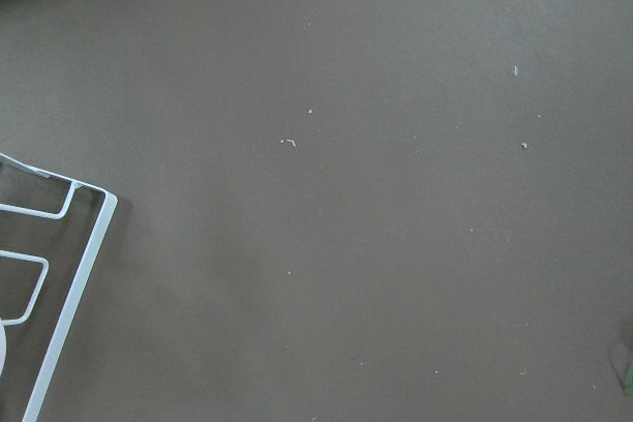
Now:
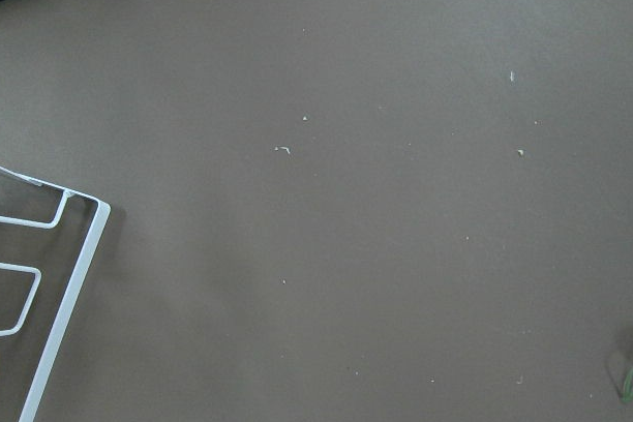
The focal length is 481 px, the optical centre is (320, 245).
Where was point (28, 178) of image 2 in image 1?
[36, 169]
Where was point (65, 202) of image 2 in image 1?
[73, 193]
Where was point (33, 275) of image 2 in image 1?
[41, 265]
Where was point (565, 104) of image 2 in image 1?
[568, 98]
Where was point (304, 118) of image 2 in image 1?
[310, 111]
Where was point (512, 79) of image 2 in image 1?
[516, 73]
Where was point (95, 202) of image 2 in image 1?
[102, 193]
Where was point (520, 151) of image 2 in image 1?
[524, 144]
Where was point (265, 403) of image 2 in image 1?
[270, 393]
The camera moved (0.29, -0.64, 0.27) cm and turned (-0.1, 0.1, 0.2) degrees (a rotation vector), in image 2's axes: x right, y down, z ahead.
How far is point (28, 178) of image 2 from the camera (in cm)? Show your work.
Match in image 1: (36, 169)
Lens distortion: small
With the camera's turn undone = (36, 169) rotated by (0.1, -0.1, -0.2) degrees = (35, 169)
Parallax in y = 169 - 178 = -9 px, too small to triangulate
Depth ≈ 32.1 cm
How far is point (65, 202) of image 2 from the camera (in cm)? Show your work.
Match in image 1: (73, 193)
Lens distortion: small
With the camera's turn undone = (73, 193) rotated by (0.1, -0.1, -0.2) degrees = (72, 193)
Parallax in y = 193 - 202 = -9 px, too small to triangulate
Depth ≈ 32.5 cm
